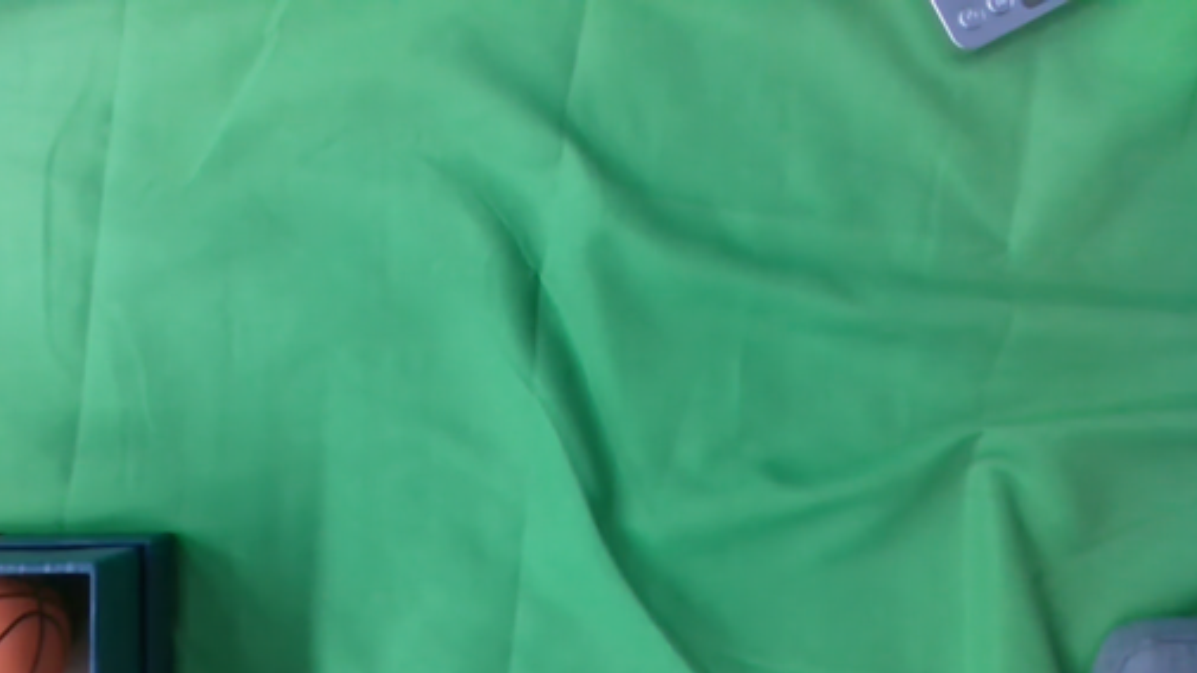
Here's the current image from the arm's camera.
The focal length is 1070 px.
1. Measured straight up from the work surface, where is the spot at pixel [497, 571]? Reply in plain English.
It's 0.0 inches up.
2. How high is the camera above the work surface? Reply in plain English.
The camera is at 16.7 inches.
